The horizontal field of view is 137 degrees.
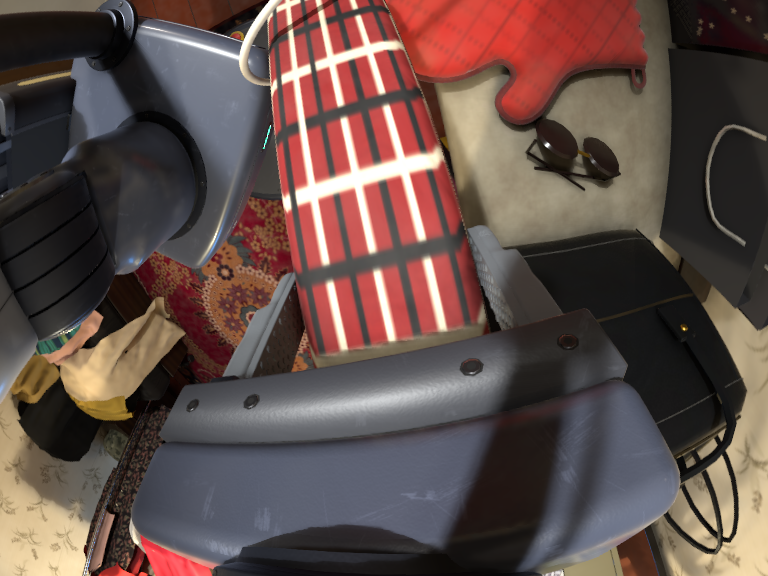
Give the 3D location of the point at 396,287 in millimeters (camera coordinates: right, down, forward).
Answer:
(5, 0, 128)

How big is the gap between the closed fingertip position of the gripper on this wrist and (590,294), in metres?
0.23

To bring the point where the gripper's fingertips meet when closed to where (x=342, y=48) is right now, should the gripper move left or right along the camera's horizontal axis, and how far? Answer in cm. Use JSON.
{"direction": "left", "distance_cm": 2.3}

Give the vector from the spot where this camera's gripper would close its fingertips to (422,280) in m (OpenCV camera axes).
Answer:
(0.015, 0.007, -0.029)

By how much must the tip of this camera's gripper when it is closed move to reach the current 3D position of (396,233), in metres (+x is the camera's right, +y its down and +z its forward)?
(0.004, -0.012, -0.027)

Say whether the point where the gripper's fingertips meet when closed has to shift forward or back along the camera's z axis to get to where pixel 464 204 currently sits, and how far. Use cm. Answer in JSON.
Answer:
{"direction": "forward", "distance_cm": 18.0}

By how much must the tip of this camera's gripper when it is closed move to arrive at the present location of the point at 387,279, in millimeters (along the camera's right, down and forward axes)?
(1, 7, -27)

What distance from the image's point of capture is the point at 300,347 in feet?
5.48

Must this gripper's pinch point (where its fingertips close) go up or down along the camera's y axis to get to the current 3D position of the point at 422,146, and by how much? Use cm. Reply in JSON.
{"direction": "up", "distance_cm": 5.1}

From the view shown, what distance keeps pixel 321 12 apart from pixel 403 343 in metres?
0.20

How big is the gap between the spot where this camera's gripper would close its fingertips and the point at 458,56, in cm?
21.1

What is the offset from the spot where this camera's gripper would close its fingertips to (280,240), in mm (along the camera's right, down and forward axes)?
(-438, -191, 1141)

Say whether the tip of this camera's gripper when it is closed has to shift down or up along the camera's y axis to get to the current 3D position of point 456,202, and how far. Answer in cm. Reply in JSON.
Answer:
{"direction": "up", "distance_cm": 2.7}

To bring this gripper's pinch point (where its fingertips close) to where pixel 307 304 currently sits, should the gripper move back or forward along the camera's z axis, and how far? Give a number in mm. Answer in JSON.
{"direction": "back", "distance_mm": 19}

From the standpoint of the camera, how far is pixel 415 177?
12.9cm

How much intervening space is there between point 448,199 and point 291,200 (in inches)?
2.77

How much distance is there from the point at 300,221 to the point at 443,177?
0.07 m

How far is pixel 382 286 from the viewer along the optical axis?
12.9cm

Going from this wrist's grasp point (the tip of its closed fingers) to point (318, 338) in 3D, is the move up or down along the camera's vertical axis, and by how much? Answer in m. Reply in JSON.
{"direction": "down", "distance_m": 0.032}

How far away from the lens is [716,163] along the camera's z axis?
7.77 inches
